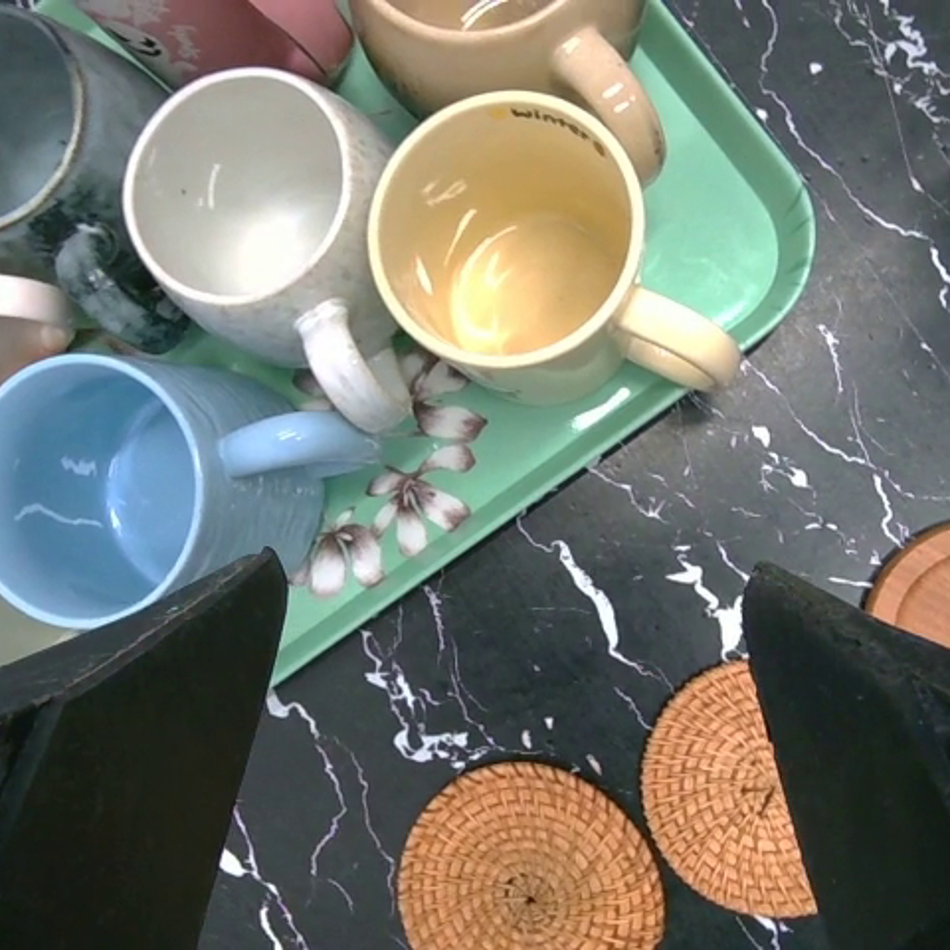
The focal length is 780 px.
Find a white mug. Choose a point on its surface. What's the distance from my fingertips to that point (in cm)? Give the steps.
Where the fingertips would meet: pixel (508, 578), depth ≈ 14.9 cm
White mug: pixel (252, 173), depth ≈ 28.0 cm
Ahead = object depth - fingertip depth = 28.0 - 14.9 = 13.1 cm
Right of the fingertips ≈ -9.5 cm
Down from the fingertips ≈ -13.0 cm
Distance = √(ahead² + right² + down²) = √(13.1² + (-9.5)² + (-13.0)²) = 20.8 cm
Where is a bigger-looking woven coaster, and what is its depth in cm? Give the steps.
Position in the image: (521, 859)
Edges: (402, 855), (652, 855)
Apparent span = 652 - 402 = 250 px
Real span ≈ 10.1 cm
Distance = focal length × real span / apparent span = 780 × 10.1 / 250 = 31.5 cm
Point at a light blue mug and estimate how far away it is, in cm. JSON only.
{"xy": [117, 475], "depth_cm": 32.9}
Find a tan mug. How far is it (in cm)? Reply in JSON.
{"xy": [507, 218], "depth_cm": 29.6}
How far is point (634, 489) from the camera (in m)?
0.312
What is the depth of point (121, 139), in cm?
26.4
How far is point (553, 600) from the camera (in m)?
0.316
